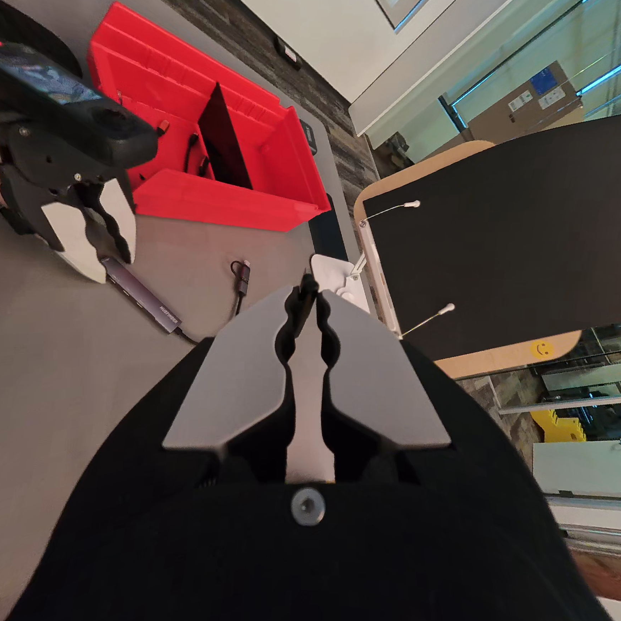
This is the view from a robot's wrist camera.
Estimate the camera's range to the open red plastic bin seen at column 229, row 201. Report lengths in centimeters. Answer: ~37.7 cm.
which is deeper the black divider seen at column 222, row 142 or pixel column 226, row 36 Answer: Pixel column 226, row 36.
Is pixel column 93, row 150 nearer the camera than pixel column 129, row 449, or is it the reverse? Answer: Pixel column 129, row 449.
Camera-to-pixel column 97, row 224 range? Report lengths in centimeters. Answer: ~32.2 cm.
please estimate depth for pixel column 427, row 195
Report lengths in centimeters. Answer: ~45.4 cm.
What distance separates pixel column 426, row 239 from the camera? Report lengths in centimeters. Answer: ~44.4 cm.
